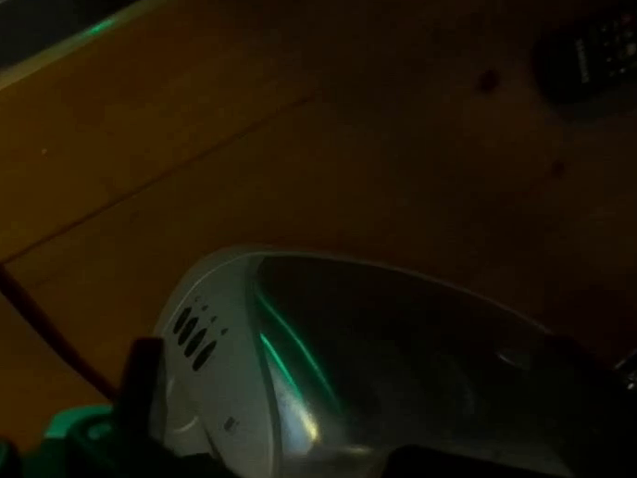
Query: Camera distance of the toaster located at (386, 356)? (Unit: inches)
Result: 11.4 in
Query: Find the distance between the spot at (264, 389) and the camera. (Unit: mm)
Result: 266 mm
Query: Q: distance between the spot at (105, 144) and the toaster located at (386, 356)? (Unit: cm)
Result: 19.7 cm
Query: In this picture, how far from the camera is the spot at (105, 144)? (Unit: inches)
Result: 14.6 in
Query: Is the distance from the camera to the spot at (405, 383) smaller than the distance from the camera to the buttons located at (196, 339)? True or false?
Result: True
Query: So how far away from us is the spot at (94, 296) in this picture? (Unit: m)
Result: 0.389 m
